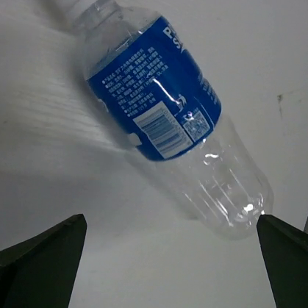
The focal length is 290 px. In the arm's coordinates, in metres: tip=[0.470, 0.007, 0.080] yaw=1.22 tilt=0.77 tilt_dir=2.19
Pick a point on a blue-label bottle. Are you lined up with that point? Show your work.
Blue-label bottle: pixel (162, 108)
Where the gripper would land, going straight down: (115, 183)
Offset right in the picture ≈ 0.007 m
Offset up in the picture ≈ 0.057 m
Picture right, in the arm's axes = (cos(yaw), sin(yaw)) = (cos(1.22), sin(1.22)) = (0.344, 0.939)
Picture up, in the arm's axes = (-sin(yaw), cos(yaw)) = (-0.939, 0.344)
Move = offset right * picture right + offset up * picture up = 0.007 * (0.344, 0.939) + 0.057 * (-0.939, 0.344) = (-0.051, 0.026) m
New position = tip + move = (0.470, 0.007) + (-0.051, 0.026) = (0.419, 0.033) m
Distance to move = sqrt((-0.051)^2 + 0.026^2) = 0.057 m
Lined up (within 0.02 m)? 0.057 >= 0.02, so no
